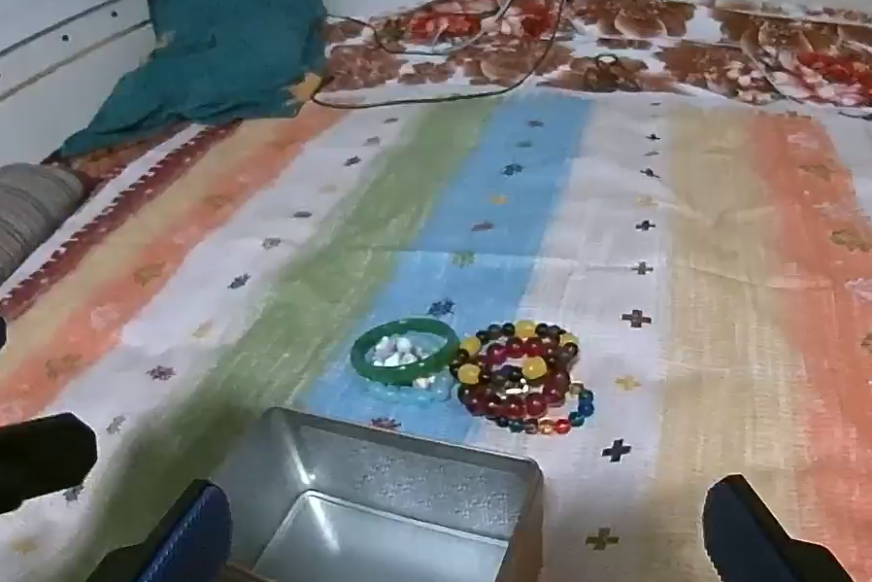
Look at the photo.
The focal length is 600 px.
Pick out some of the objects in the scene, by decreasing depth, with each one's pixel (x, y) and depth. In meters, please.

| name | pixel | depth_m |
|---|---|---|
| green bangle | [437, 362] | 0.382 |
| beaded bracelet | [509, 374] | 0.367 |

